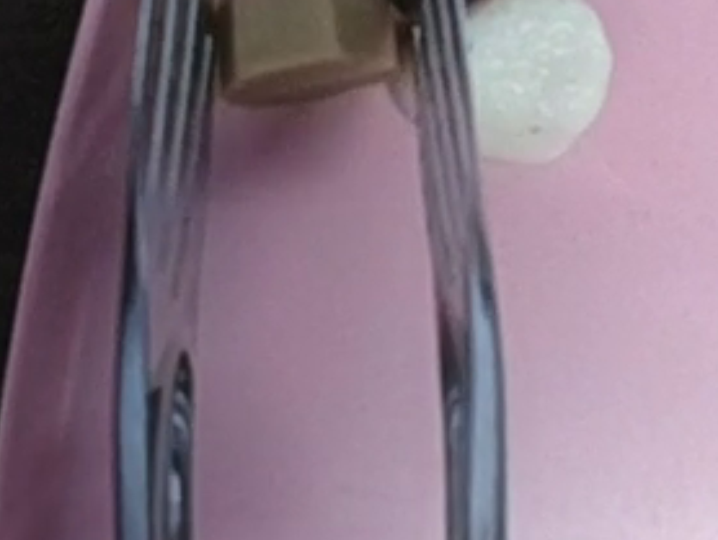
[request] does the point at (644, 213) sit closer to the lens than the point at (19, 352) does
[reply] No.
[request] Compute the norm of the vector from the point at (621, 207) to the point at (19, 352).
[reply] 10.2 centimeters.
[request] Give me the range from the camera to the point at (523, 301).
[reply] 14.5 centimeters.
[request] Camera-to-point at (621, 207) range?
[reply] 14.7 centimeters.
